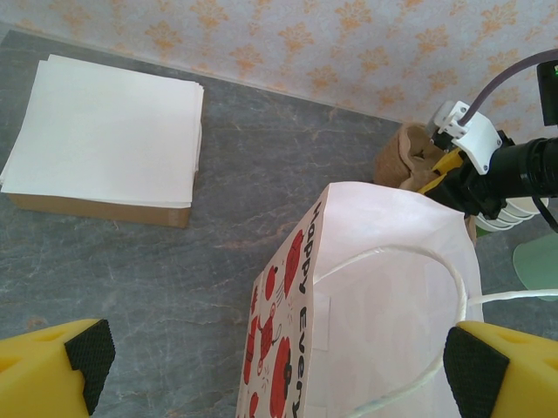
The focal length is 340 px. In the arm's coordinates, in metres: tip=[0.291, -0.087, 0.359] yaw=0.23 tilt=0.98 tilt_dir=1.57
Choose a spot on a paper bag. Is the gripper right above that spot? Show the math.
Paper bag: pixel (393, 288)
Spot straight below the gripper: (185, 378)
Offset right in the image ≈ 0.172 m
Offset up in the image ≈ 0.074 m
Image right, in the arm's axes = (cos(yaw), sin(yaw)) = (cos(0.23), sin(0.23)) = (0.974, 0.228)
Image up, in the arm's axes = (-sin(yaw), cos(yaw)) = (-0.228, 0.974)
Move = offset right × image right + offset up × image up = 0.172 × (0.974, 0.228) + 0.074 × (-0.228, 0.974) = (0.151, 0.111) m
New position = tip + move = (0.291, -0.087) + (0.151, 0.111) = (0.442, 0.024) m
Length of the move = √(0.151² + 0.111²) = 0.187 m
Lined up (within 0.02 m)? 0.187 ≥ 0.02, so no
